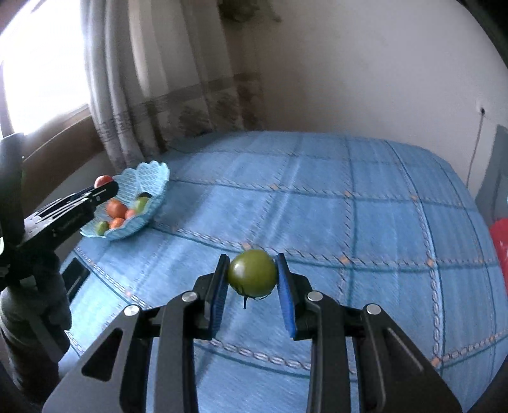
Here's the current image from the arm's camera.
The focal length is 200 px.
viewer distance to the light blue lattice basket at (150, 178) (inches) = 15
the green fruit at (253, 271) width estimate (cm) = 3
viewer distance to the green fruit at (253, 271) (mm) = 98
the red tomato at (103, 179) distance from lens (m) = 0.18
